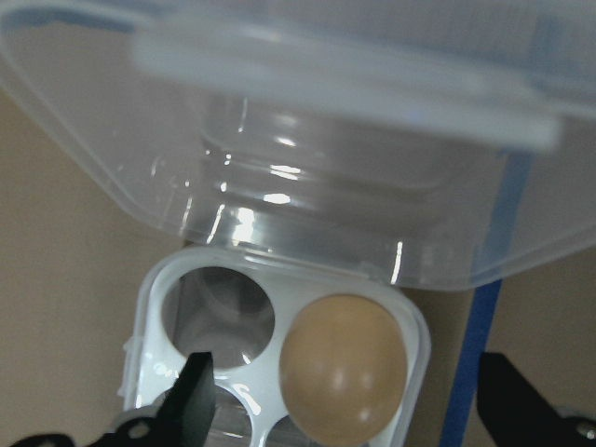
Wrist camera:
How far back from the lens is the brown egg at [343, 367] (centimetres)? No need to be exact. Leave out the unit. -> 13
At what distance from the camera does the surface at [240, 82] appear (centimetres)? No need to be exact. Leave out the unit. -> 17
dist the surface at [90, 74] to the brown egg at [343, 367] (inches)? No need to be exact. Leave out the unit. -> 6
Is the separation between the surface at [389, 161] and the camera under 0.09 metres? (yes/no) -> No.
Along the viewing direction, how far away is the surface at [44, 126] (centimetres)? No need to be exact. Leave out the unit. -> 18
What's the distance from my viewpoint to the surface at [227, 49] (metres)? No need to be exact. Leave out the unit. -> 0.17
